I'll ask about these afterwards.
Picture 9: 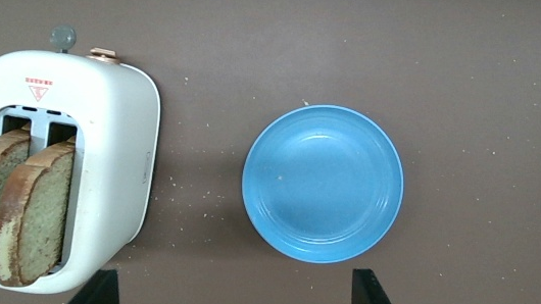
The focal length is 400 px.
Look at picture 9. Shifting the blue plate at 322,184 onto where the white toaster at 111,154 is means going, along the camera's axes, 0.21 meters to the left, 0.05 meters up and 0.15 meters back.
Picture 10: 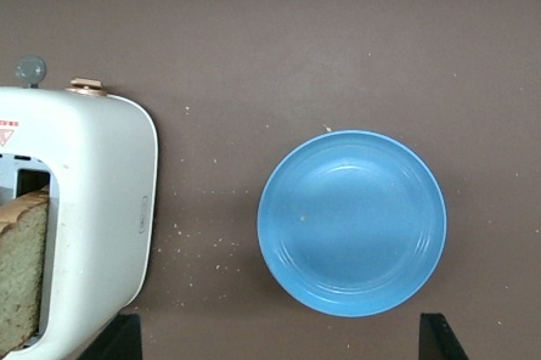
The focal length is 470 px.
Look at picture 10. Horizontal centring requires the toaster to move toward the right.
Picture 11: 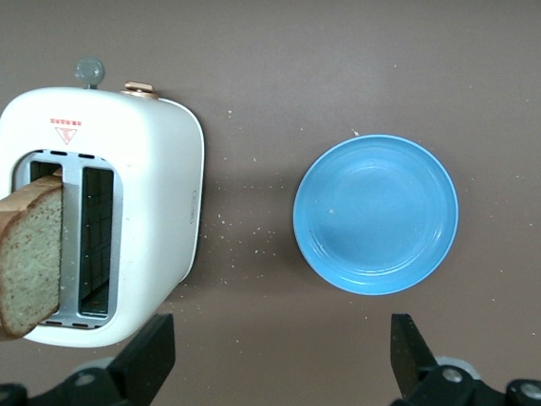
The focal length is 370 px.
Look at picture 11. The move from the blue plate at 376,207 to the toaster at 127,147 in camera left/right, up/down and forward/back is 0.23 meters to the left, 0.06 meters up and 0.17 meters back.
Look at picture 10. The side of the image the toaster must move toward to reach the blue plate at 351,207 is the right.
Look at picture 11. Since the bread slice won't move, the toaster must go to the left in the image to meet it.
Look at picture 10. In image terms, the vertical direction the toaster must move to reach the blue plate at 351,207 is down.
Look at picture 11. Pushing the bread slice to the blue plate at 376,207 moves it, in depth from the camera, farther
